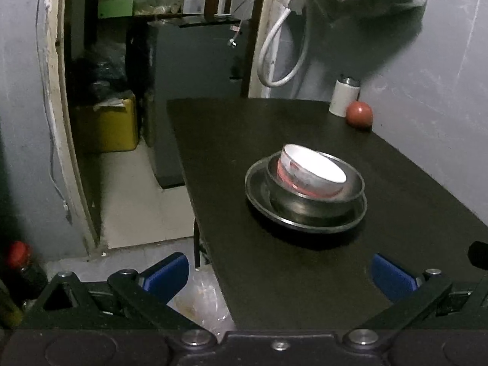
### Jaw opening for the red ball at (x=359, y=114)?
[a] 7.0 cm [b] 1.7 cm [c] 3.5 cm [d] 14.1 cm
a

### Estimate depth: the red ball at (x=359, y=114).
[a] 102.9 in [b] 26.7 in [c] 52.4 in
b

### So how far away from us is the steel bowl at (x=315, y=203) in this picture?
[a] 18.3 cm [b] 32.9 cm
b

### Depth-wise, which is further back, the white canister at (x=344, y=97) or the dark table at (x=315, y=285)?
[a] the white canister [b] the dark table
a

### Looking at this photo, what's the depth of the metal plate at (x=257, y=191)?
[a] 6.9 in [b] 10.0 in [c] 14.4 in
c

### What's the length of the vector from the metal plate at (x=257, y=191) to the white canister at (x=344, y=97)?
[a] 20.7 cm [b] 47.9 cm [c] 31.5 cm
b

